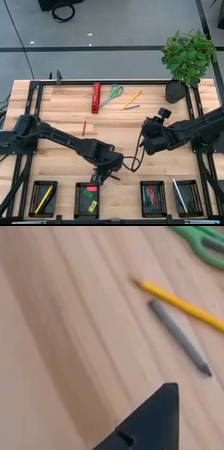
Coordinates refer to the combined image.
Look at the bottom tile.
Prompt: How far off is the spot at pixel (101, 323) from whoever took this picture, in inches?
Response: 12.2 in

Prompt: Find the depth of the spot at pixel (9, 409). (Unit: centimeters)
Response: 25.8 cm

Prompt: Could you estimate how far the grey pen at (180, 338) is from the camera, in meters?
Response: 0.336 m

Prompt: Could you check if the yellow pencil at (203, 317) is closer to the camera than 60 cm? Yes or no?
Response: yes

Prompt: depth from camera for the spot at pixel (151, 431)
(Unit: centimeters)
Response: 7.4 cm

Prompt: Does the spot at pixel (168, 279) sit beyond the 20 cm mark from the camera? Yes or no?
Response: yes

